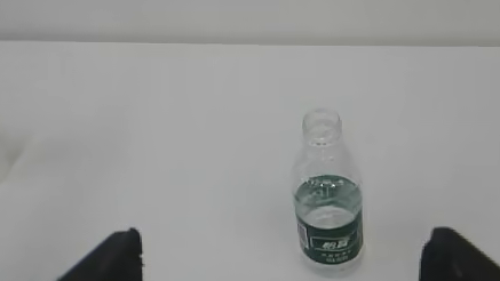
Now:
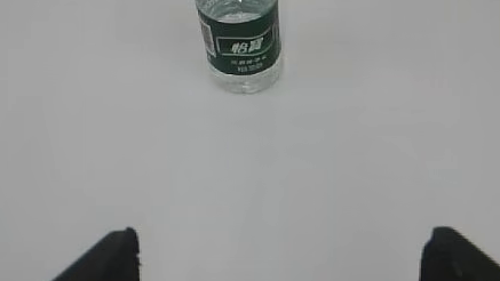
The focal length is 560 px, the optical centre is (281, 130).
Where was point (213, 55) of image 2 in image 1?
[306, 247]
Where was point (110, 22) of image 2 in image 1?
[220, 206]
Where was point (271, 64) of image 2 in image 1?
[355, 255]
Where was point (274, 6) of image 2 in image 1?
[358, 214]
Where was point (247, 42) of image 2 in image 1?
[336, 242]
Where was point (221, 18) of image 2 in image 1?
[315, 224]
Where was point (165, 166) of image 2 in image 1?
out of view
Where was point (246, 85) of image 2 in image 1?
[333, 271]
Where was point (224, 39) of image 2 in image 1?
[317, 238]
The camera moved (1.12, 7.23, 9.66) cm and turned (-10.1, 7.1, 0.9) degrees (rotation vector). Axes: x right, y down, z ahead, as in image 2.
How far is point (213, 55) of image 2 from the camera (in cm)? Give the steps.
Same point in image 1: (306, 247)
Lens distortion: small
Without the rotation = (306, 247) rotated by (10.1, -7.1, -0.9) degrees = (238, 147)
Parallax in y = 147 − 55 = 92 px
Pixels from centre = 147 − 130 = 17 px
Depth = (focal length × move down − pixels from centre × move ahead) ÷ parallax = (560 × 7.23 − 17 × 9.66) ÷ 92 = (4048.8 − 164.22) ÷ 92 = 3884.58 ÷ 92 = 42.2 cm
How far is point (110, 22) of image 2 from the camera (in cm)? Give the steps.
Same point in image 1: (220, 206)
Lens distortion: small
Without the rotation = (220, 206) rotated by (10.1, -7.1, -0.9) degrees = (150, 109)
Parallax in y = 109 − 22 = 87 px
Pixels from centre = 109 − 130 = -21 px
Depth = (focal length × move down − pixels from centre × move ahead) ÷ parallax = (560 × 7.23 − (-21) × 9.66) ÷ 87 = (4048.8 − (-202.86)) ÷ 87 = 4251.66 ÷ 87 = 48.9 cm
